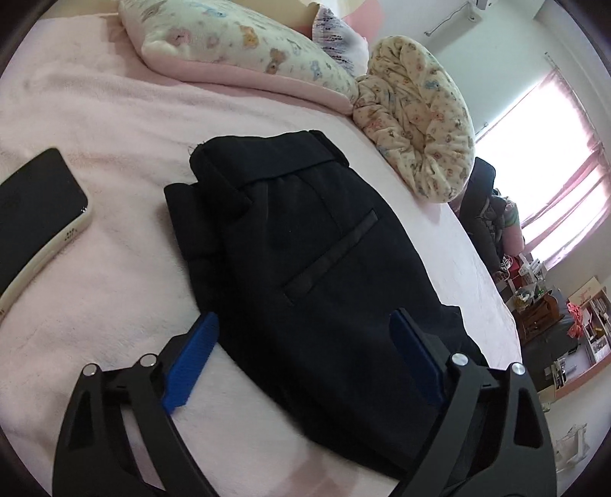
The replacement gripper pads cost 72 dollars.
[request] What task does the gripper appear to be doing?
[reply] It seems to be folding or picking up a piece of black clothing on a bed.
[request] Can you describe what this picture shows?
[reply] A gripper with two black jaws and blue pads is held over a black folded garment on a pale pink bed, with a phone-like device to the left, patterned bedding behind and a bright curtained window in the background.
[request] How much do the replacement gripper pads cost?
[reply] 72 dollars
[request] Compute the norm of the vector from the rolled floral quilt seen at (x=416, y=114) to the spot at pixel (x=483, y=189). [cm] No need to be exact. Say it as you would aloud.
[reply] one hundred eighteen centimetres
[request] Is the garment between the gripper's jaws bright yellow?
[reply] No, the garment is black.
